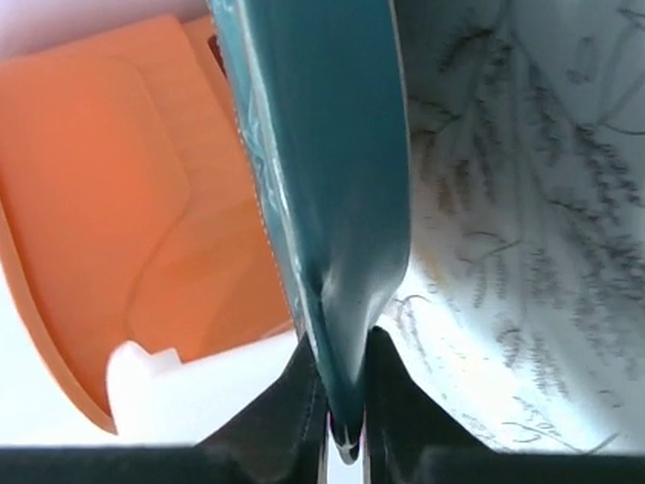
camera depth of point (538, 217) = 0.116 m
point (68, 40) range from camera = 0.442 m
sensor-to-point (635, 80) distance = 0.077 m
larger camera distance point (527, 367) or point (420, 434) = Point (527, 367)
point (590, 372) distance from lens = 0.122 m
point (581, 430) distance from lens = 0.140 m
